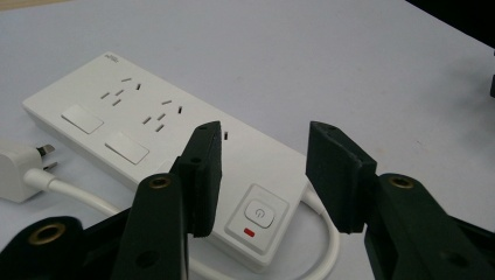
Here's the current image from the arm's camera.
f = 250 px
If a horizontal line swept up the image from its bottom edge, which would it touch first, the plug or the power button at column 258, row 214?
The power button.
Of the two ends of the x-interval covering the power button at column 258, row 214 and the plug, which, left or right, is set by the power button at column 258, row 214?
Right.
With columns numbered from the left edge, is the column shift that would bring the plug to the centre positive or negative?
Positive.
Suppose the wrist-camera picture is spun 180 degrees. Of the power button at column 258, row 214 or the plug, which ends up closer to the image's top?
The power button.
